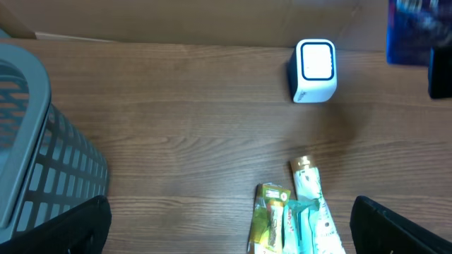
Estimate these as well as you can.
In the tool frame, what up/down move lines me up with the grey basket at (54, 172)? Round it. Shift 3 in down.
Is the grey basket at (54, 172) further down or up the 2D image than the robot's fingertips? The grey basket at (54, 172) is further up in the 2D image.
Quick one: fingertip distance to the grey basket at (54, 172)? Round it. 10 in from the fingertips.
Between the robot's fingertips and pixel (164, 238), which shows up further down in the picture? In the picture, pixel (164, 238) appears further down.
